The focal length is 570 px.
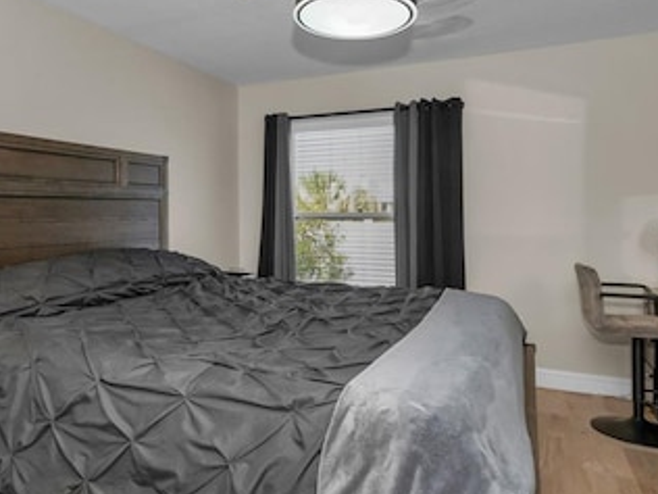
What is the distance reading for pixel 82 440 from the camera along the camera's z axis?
1.50m

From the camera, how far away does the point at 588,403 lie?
13.8 ft

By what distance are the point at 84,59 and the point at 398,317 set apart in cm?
238

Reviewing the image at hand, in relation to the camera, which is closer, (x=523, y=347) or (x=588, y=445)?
(x=523, y=347)

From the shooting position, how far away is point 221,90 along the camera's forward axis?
4815mm

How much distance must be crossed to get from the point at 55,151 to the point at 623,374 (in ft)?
13.2

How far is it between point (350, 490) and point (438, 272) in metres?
3.35

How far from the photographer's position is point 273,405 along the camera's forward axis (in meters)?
1.39

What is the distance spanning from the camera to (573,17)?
3782mm

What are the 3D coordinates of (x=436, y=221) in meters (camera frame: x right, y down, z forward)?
(0.75, -0.18, 4.52)

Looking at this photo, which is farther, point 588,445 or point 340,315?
point 588,445

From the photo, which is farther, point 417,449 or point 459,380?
point 459,380

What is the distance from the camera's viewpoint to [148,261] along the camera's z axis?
9.98 ft

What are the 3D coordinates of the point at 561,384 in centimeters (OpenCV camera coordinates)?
(159, 99, 449)

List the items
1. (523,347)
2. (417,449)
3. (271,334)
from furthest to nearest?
1. (523,347)
2. (271,334)
3. (417,449)

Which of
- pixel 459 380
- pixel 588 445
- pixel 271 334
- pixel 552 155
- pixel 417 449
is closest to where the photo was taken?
pixel 417 449

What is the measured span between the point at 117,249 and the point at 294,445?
7.10 feet

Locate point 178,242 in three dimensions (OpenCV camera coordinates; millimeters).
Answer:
(-1150, -29, 4137)

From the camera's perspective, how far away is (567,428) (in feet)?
12.1

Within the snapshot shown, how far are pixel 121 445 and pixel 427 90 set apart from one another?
3.85 m

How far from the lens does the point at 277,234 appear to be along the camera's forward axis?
16.0 feet

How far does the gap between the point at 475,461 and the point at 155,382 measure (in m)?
0.81

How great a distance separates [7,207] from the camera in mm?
2589
